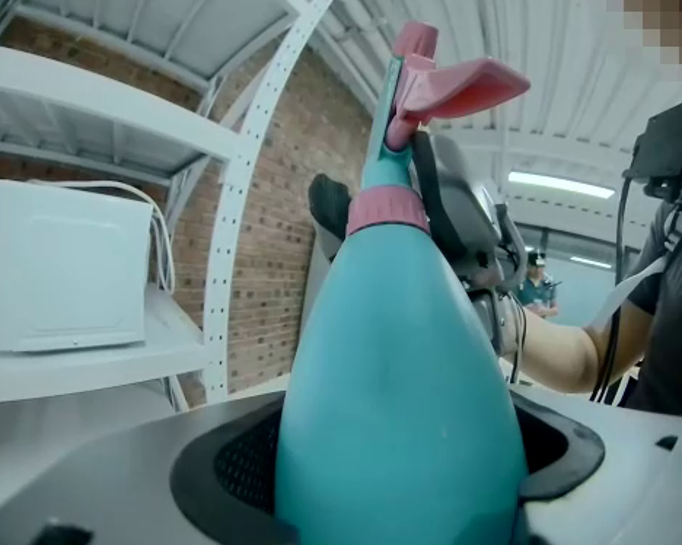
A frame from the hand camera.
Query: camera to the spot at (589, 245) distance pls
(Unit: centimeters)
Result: Approx. 236.1 centimeters.
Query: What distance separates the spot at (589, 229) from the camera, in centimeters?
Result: Approx. 220.8 centimeters.
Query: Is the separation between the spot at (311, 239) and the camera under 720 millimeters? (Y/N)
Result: N.
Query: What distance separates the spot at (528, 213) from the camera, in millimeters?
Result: Approx. 2825 millimeters.
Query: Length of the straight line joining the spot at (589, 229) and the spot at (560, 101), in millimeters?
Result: Approx. 2770 millimeters.
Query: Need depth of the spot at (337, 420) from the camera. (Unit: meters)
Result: Approx. 0.062 meters.
